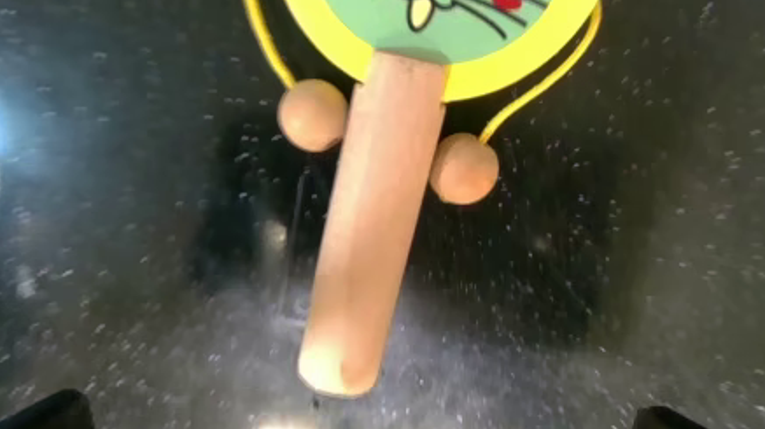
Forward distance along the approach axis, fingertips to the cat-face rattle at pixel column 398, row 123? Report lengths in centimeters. 1.1 cm.
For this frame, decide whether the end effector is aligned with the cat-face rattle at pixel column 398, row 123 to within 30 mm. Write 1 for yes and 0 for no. 0
